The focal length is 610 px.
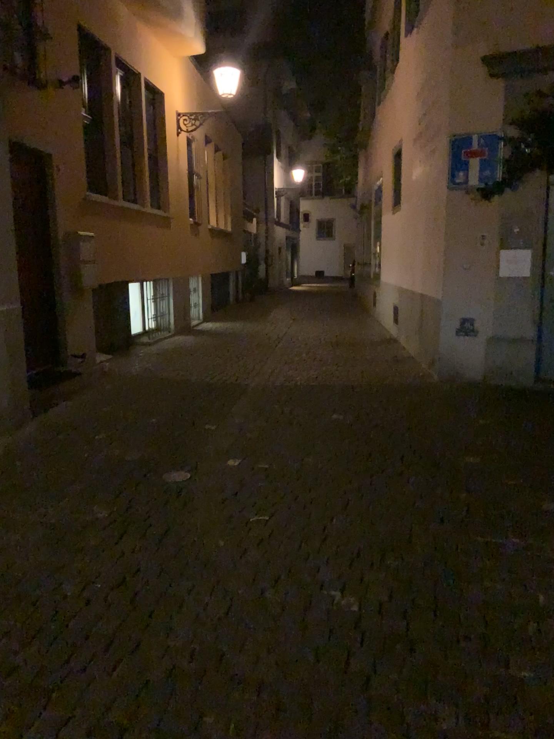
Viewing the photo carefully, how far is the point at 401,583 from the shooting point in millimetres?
2836

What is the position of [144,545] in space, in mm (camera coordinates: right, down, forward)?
(-679, 951, 3172)

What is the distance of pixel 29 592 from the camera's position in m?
2.71

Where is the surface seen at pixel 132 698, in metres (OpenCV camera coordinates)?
(-0.49, 1.15, 2.10)

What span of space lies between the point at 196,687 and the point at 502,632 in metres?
1.23

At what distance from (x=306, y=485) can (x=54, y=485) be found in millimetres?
1593

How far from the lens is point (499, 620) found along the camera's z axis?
2.54 metres

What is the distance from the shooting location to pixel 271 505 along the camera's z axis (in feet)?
12.1

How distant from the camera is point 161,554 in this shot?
3094 millimetres

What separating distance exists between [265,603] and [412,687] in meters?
0.74

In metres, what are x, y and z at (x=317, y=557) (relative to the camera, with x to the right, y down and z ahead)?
(0.21, 0.98, 3.08)

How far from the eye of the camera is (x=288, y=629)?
2514mm

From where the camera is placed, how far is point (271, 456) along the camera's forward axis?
453 cm

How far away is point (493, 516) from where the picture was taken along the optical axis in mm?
3461

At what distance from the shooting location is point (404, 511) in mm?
3572

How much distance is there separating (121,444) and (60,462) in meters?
0.53
